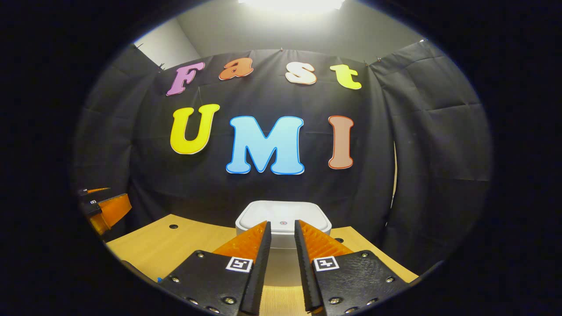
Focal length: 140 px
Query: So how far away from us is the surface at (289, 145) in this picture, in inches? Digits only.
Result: 19.7
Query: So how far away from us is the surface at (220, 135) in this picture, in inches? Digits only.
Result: 20.0
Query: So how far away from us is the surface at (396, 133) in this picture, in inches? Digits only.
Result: 20.9
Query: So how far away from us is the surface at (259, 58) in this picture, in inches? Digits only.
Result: 21.3
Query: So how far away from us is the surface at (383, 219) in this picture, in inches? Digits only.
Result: 21.6
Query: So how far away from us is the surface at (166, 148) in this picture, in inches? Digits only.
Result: 19.0
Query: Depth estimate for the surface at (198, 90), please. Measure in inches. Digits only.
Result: 19.8
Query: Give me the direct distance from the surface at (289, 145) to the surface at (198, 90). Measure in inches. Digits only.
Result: 21.8
